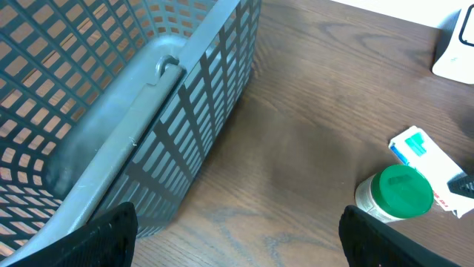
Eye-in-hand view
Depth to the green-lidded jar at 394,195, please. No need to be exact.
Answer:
12 inches.
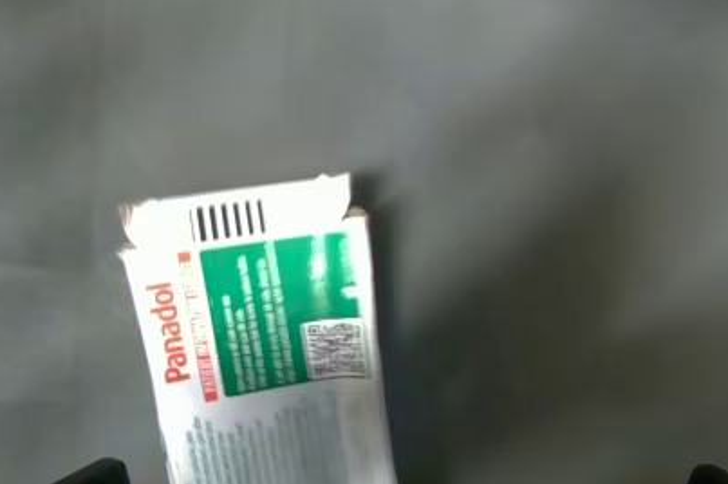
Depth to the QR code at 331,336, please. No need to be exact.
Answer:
5 inches.
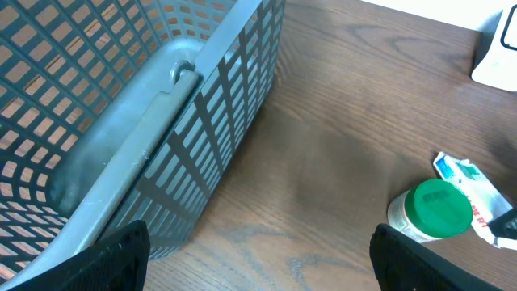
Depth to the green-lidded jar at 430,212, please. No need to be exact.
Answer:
12 inches.
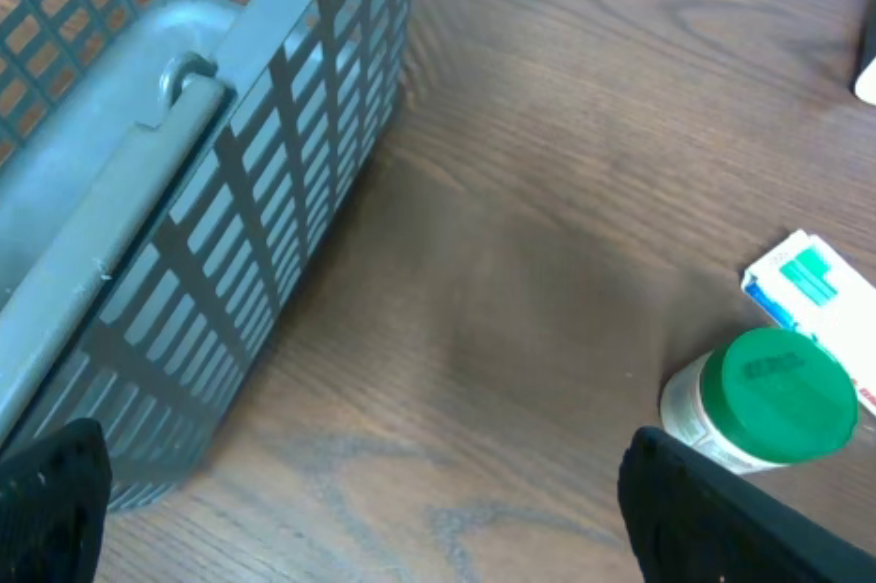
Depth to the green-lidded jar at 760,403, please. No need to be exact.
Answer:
12 inches.
